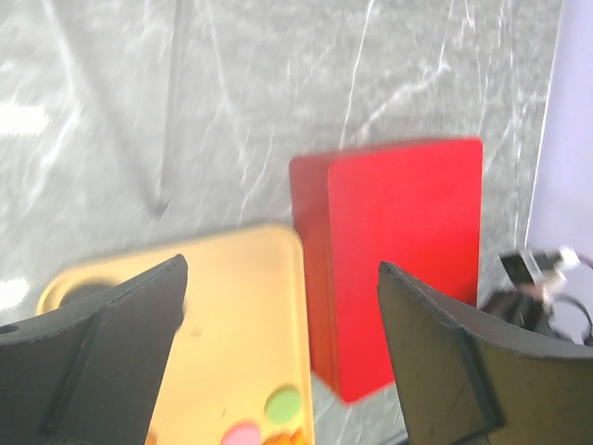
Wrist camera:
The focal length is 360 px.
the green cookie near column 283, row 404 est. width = 0.04 m
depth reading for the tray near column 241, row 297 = 0.35 m
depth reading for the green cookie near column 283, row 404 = 0.40 m
